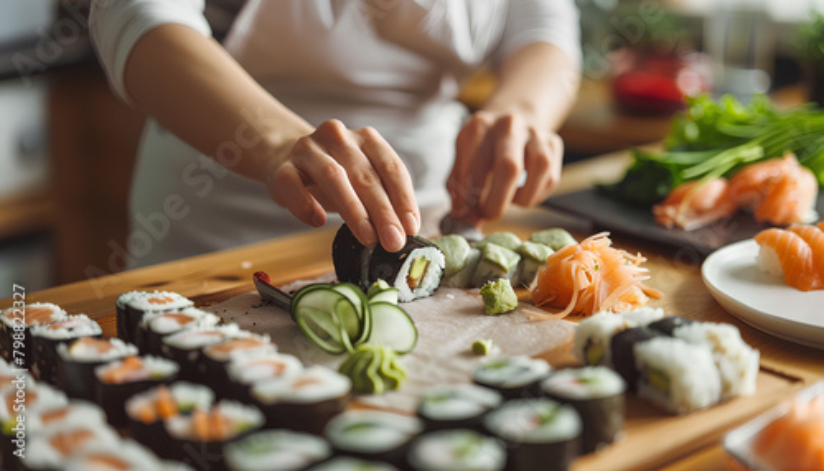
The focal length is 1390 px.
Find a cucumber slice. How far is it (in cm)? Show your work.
Location: (327, 317)
Edge pixels: (299, 292), (351, 343)
Size in pixels = √((351 - 299)² + (343 - 292)²) = 73 px
True size ≈ 4.5 cm
Depth = focal length · true size / size in pixels = 1390 · 4.5 / 73 = 85.7 cm
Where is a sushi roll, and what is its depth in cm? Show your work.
Location: (304, 399)
Edge pixels: (257, 405), (350, 391)
Size in pixels = √((350 - 257)² + (405 - 391)²) = 94 px
True size ≈ 5.0 cm
Depth = focal length · true size / size in pixels = 1390 · 5.0 / 94 = 73.9 cm
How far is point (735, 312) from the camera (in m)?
0.900
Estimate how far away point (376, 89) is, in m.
1.164
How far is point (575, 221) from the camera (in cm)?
113.4
